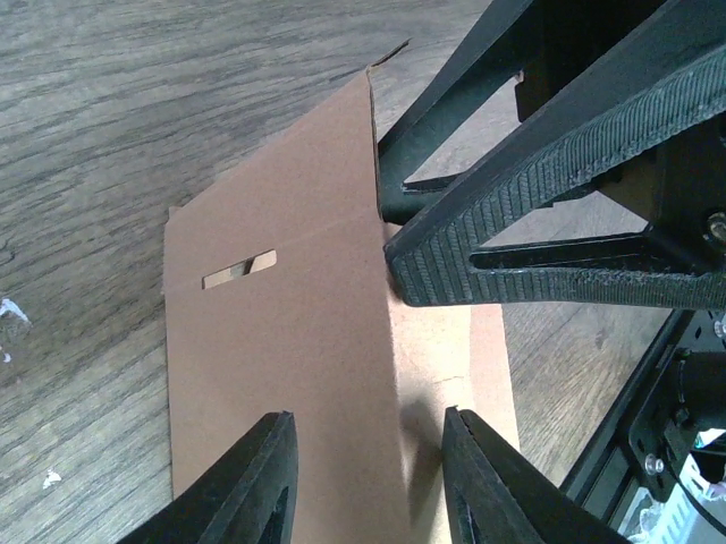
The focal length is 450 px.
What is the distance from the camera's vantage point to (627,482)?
13.15 inches

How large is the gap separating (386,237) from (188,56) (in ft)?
0.589

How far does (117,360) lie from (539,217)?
28.7 centimetres

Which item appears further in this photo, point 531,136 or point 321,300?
point 321,300

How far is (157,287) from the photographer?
0.190m

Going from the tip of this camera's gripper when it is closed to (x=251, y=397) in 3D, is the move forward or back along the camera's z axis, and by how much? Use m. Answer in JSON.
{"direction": "forward", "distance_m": 0.037}

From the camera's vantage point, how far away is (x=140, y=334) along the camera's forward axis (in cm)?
18.4

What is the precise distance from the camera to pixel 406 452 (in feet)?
0.289

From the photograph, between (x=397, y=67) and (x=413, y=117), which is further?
(x=397, y=67)

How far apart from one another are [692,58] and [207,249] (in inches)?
5.74

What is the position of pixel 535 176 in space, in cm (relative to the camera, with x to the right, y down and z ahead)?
(2.9, -1.7, 7.5)

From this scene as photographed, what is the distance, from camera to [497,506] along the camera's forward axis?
0.062 metres

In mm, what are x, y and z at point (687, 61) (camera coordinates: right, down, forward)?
(46, -31, 64)

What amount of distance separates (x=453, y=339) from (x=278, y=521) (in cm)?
5.3

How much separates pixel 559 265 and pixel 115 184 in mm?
181

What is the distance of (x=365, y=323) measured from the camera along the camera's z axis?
0.096 metres

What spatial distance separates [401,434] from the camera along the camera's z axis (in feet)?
0.289

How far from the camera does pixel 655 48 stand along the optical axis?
0.068m

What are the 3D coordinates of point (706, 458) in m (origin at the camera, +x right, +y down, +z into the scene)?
(0.298, 0.161, 0.387)

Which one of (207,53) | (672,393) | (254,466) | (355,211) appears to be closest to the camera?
(254,466)

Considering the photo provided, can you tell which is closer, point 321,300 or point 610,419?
point 321,300

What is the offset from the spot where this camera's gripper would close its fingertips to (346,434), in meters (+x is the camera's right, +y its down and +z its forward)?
(-0.005, 0.001, 0.004)

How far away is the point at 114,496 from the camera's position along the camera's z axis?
0.170 metres

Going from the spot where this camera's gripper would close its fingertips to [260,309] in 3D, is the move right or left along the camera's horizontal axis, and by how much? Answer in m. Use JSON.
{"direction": "left", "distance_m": 0.032}

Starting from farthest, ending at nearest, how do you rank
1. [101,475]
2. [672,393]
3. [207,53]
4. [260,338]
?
[672,393] > [207,53] > [101,475] > [260,338]

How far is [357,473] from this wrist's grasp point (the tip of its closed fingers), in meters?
0.008

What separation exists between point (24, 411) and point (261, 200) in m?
0.121
